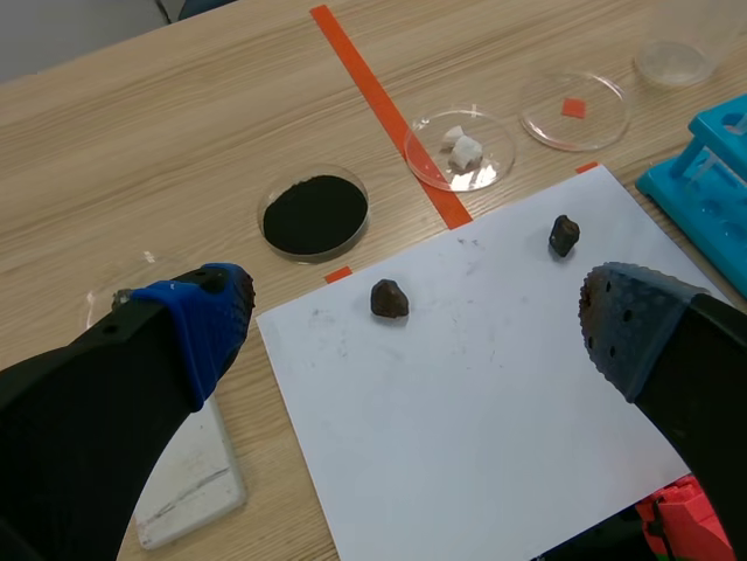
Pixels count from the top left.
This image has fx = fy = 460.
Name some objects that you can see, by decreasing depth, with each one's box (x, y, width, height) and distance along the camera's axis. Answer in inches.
orange square piece: [561, 98, 25, 21], 15.9 in
petri dish: [519, 71, 111, 81], 15.8 in
petri dish: [405, 106, 111, 86], 15.4 in
white stone chunk: [441, 125, 24, 26], 15.1 in
clear plastic cup: [636, 0, 111, 85], 14.9 in
white stone chunk: [448, 136, 34, 36], 14.7 in
black powder: [263, 175, 105, 80], 14.6 in
orange tape strip: [310, 5, 163, 224], 14.5 in
petri dish: [79, 250, 121, 81], 14.3 in
orange tape strip: [324, 266, 28, 18], 13.7 in
blue test tube rack: [636, 95, 111, 202], 12.9 in
dark brown rock: [549, 215, 31, 42], 12.7 in
dark brown rock: [371, 279, 38, 39], 12.4 in
white paper sheet: [259, 168, 459, 393], 11.7 in
red plastic object: [636, 476, 99, 85], 9.0 in

